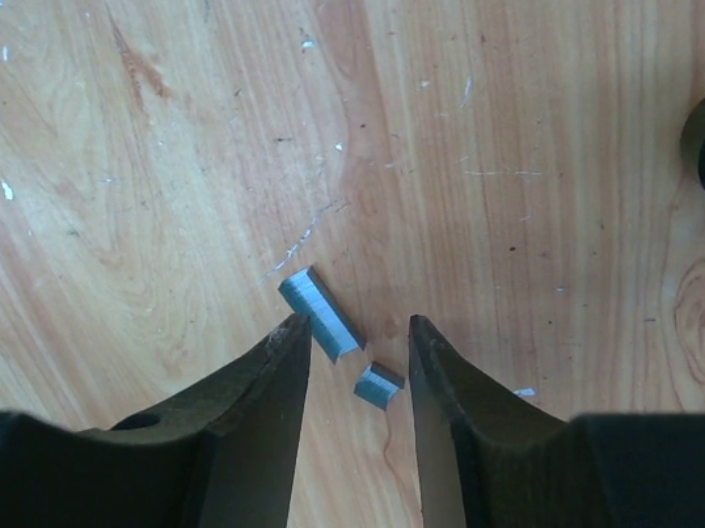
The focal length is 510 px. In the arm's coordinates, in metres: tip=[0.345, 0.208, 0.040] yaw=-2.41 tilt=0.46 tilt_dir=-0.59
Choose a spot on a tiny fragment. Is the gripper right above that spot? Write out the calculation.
Tiny fragment: at (379, 384)
Going straight down, the gripper lands at: (369, 288)
Offset right in the image ≈ 0.003 m
Offset up in the image ≈ -0.037 m
Image right, in the arm's axes = (cos(yaw), sin(yaw)) = (cos(-2.41), sin(-2.41)) = (-0.744, -0.668)
Image up, in the arm's axes = (-sin(yaw), cos(yaw)) = (0.668, -0.744)
Move = offset right × image right + offset up × image up = 0.003 × (-0.744, -0.668) + (-0.037) × (0.668, -0.744) = (-0.027, 0.026) m
Goal = tip + move = (0.345, 0.208) + (-0.027, 0.026) = (0.318, 0.234) m
Distance to move = √((-0.027)² + 0.026²) = 0.037 m
Lined up (within 0.02 m)? 0.037 ≥ 0.02, so no
